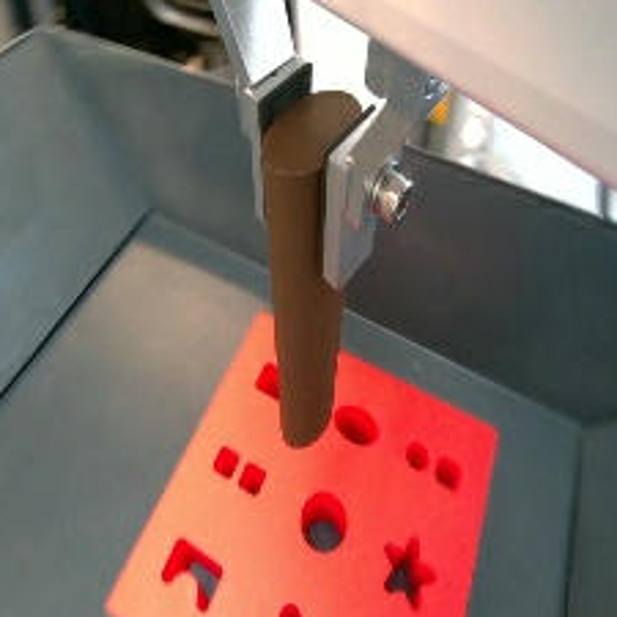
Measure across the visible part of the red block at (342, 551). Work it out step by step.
Physical size ≈ 22.3 cm
Opposite edges: (180, 470), (464, 612)
Size in pixels = √((464 − 180)² + (612 − 470)²) = 318 px
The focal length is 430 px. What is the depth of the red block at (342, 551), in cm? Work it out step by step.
Depth = focal length × physical size / size in pixels = 430 × 22.3 / 318 = 30.2 cm
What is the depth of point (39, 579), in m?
0.35
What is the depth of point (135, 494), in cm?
38.8
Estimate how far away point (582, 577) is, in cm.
33.4
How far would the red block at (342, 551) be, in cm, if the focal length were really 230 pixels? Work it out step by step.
Depth = focal length × physical size / size in pixels = 230 × 22.3 / 318 = 16.1 cm
